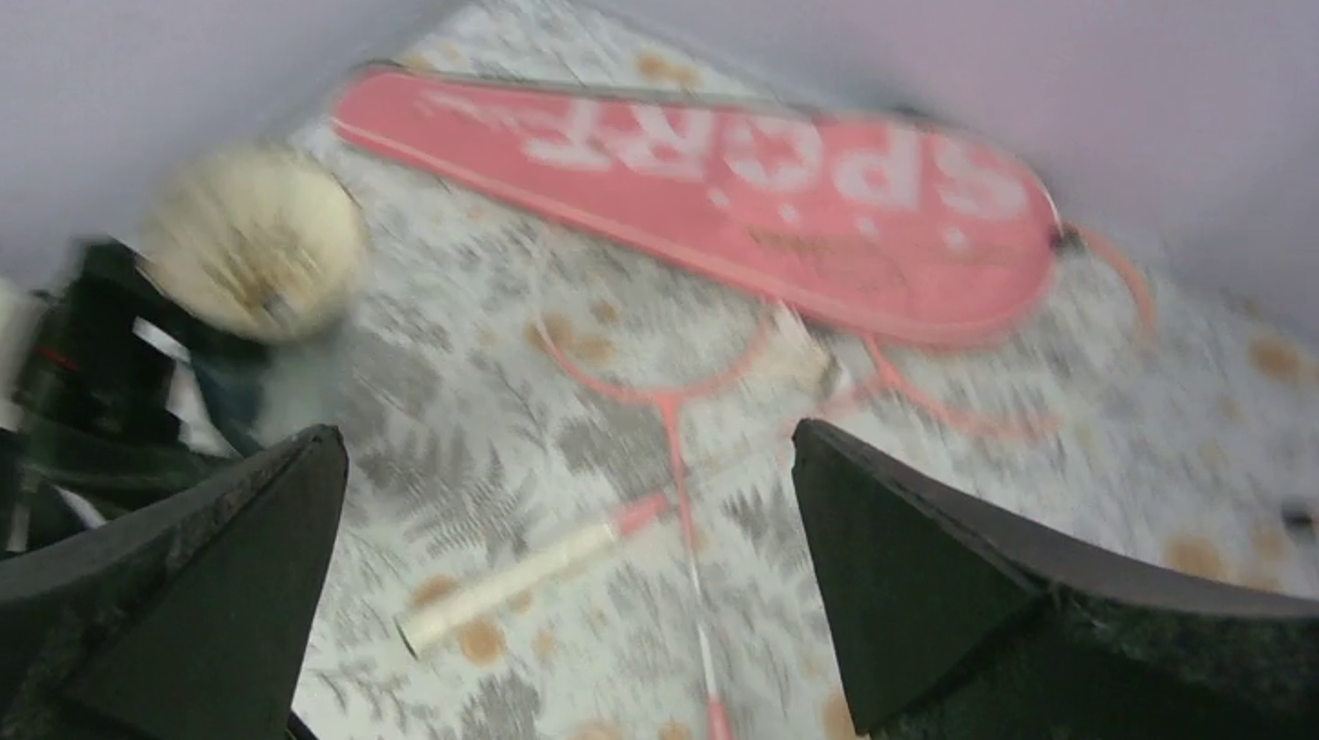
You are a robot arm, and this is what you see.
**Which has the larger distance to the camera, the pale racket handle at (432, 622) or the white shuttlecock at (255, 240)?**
the pale racket handle

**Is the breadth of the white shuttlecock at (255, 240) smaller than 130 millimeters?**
yes

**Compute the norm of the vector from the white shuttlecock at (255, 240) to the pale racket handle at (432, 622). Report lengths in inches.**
13.8 inches

